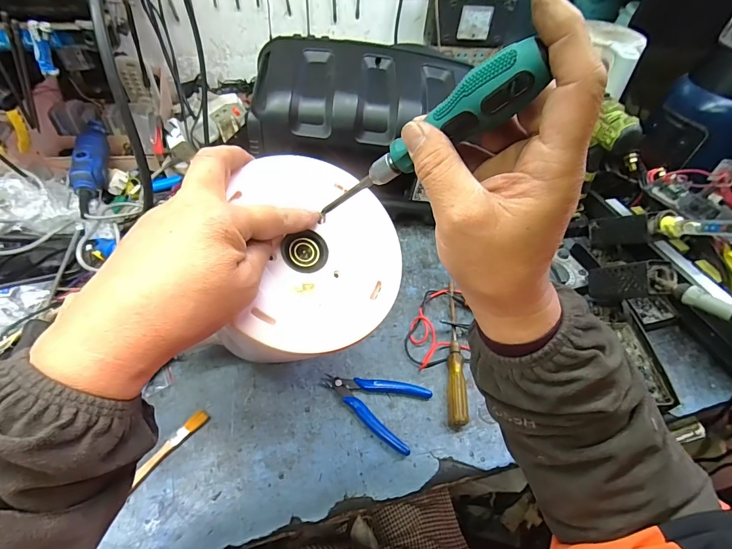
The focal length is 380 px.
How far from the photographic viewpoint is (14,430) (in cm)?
16.0

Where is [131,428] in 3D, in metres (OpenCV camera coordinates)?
(-0.121, 0.079, 0.197)

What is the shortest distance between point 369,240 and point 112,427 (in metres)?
0.214

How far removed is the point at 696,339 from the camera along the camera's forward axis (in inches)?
21.34

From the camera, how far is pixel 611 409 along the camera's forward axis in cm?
24.0

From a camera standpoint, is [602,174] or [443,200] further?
[602,174]

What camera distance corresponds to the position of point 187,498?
1.221ft

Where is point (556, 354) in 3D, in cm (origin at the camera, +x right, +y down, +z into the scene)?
(11.6, 4.9, 23.4)

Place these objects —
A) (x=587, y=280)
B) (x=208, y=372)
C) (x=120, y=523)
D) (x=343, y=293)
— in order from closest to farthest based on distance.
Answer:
(x=343, y=293), (x=120, y=523), (x=208, y=372), (x=587, y=280)

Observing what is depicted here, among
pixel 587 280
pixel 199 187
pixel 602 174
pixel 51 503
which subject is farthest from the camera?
pixel 602 174

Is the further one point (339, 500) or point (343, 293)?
point (339, 500)

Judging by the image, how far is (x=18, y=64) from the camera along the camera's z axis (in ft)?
1.573

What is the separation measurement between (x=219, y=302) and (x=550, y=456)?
24.3 cm

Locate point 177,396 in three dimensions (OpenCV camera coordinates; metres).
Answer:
(-0.217, 0.140, 0.441)

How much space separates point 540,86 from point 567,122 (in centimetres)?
2.4

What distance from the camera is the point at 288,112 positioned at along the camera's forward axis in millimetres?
496

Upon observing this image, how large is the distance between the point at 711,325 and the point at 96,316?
2.256 ft

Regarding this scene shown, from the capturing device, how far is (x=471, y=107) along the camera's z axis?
0.660 feet

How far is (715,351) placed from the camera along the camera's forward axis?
0.522m

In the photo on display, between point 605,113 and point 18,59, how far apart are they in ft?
2.571

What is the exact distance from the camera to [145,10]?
2.148 feet

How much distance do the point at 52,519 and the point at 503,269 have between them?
24.0 cm

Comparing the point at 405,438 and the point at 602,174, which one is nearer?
the point at 405,438
